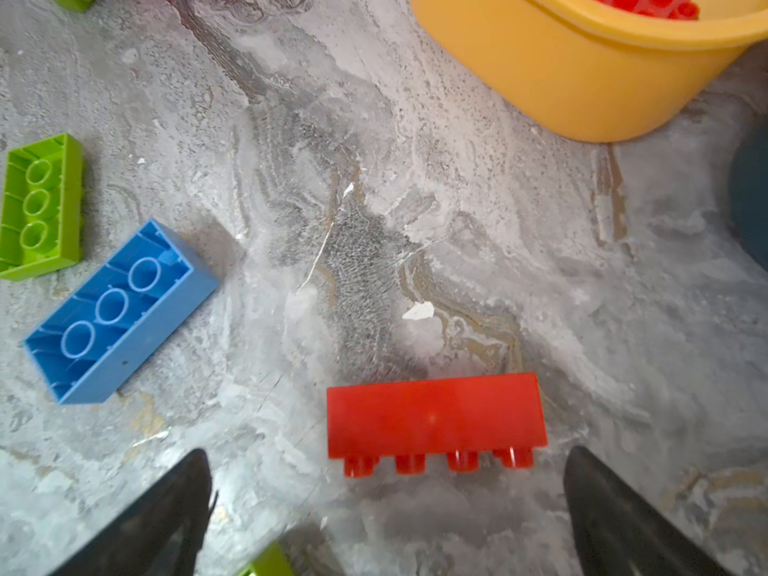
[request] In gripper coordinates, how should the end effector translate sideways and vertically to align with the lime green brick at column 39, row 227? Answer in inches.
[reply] Left by 6.7 in, up by 0.9 in
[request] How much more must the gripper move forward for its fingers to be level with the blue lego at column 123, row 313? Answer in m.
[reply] 0.057 m
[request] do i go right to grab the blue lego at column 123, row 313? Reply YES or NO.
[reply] NO
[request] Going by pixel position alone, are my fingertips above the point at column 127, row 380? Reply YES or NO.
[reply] NO
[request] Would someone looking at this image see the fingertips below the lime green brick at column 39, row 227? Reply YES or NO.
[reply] YES
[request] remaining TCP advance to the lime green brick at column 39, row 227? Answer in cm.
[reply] 9.9 cm
